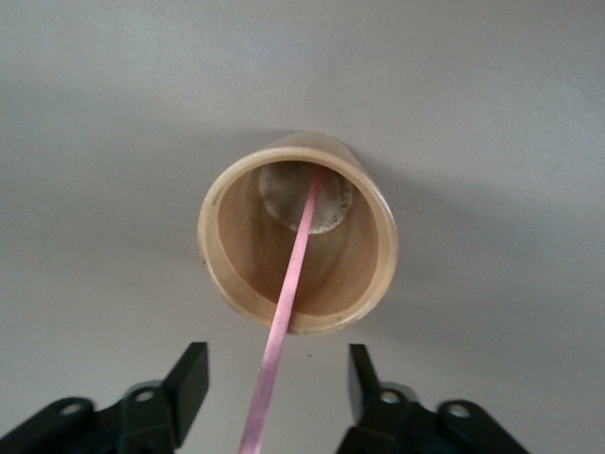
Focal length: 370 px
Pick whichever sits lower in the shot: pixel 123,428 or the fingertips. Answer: Pixel 123,428 is lower in the shot.
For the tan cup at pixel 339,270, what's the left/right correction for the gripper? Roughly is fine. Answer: That's 3 cm to the right.
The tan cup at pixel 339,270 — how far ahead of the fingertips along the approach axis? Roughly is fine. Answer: I'd say 5 cm.
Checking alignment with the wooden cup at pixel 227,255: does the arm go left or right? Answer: Easy: left.
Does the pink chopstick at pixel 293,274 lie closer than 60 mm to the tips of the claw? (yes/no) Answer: Yes
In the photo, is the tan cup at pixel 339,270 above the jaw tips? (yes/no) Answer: Yes.
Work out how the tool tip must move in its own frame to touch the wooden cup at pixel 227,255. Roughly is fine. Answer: It's 2 cm to the left, 5 cm up and 1 cm forward.
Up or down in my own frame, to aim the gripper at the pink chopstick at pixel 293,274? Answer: Move up.
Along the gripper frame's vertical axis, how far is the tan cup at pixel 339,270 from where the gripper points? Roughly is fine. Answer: The TCP, moving up or down in the gripper frame to center on the tan cup at pixel 339,270, needs to go 3 cm up.
